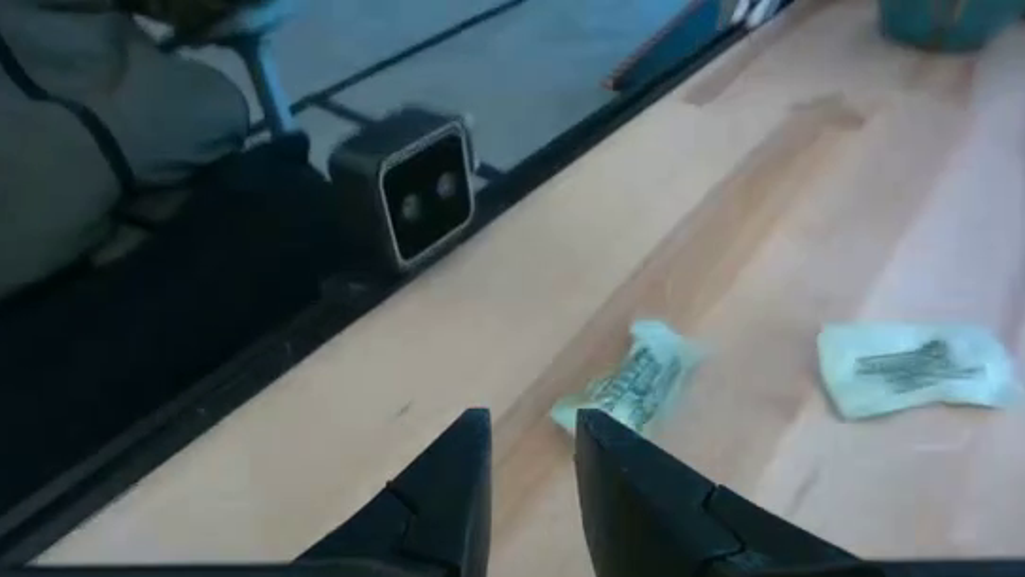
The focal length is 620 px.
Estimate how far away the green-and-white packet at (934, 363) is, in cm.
20.2
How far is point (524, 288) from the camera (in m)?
0.23
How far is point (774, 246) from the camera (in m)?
0.25
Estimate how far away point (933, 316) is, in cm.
21.5
